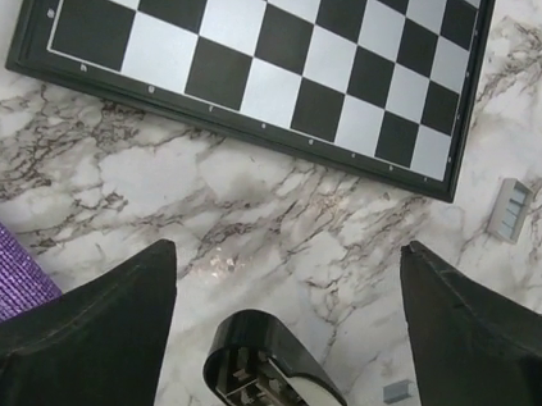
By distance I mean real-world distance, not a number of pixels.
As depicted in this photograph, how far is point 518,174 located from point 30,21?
414 mm

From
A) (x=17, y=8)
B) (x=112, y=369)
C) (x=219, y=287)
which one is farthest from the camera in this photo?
(x=219, y=287)

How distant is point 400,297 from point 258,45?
22.9 cm

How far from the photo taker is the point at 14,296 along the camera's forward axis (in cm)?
24.9

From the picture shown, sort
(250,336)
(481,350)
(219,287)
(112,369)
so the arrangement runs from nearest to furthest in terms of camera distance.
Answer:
1. (481,350)
2. (112,369)
3. (250,336)
4. (219,287)

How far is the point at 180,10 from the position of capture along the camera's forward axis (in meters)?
0.283

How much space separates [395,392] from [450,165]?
0.192 metres

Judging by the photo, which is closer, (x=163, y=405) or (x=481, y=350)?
(x=481, y=350)

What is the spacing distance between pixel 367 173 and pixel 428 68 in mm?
97

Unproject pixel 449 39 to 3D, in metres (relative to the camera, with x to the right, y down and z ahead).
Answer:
(0.138, -0.127, 0.376)

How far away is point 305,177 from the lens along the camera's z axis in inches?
13.96

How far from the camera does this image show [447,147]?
0.386 m

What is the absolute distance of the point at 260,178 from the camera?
33.9 centimetres

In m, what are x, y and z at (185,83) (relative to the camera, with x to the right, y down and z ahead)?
(-0.048, -0.068, 0.289)

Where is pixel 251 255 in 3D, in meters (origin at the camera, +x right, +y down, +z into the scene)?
(-0.012, 0.035, 0.341)

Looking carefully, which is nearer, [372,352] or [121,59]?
[121,59]

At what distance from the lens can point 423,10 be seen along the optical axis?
0.362 m

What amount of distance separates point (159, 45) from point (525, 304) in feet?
1.368

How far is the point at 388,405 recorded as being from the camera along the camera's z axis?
41.0 cm

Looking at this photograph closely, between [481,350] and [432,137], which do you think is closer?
[481,350]

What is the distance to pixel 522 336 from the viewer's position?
0.075m

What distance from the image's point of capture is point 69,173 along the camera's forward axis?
11.28 inches

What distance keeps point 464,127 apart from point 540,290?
214 millimetres
